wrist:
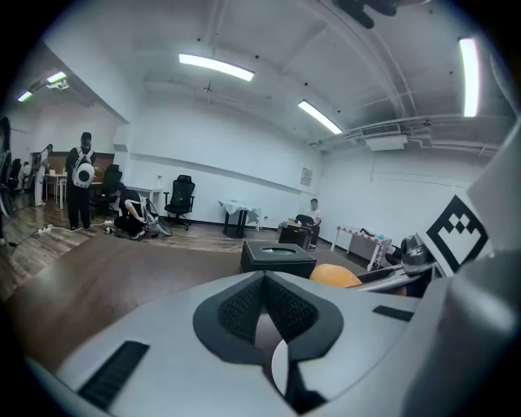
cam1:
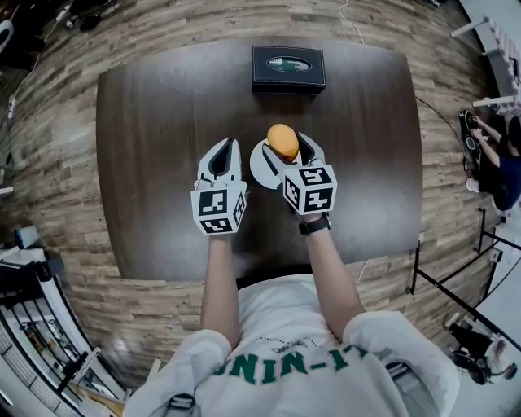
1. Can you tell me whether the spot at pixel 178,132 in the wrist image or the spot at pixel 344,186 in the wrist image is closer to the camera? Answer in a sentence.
Between the spot at pixel 178,132 in the wrist image and the spot at pixel 344,186 in the wrist image, the lens is nearest to the spot at pixel 178,132 in the wrist image.
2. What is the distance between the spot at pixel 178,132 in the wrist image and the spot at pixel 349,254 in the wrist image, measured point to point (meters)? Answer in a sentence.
A string stretched from the spot at pixel 178,132 in the wrist image to the spot at pixel 349,254 in the wrist image would measure 5.50 meters.
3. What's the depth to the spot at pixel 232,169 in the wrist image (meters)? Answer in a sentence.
Measured from the camera, the spot at pixel 232,169 in the wrist image is 3.14 meters away.
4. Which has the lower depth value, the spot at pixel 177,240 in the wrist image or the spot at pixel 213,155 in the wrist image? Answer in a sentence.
Weighing the spot at pixel 177,240 in the wrist image against the spot at pixel 213,155 in the wrist image for camera distance, the nearer is the spot at pixel 177,240 in the wrist image.
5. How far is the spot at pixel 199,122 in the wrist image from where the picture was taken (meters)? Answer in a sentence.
The depth of the spot at pixel 199,122 in the wrist image is 2.55 meters.
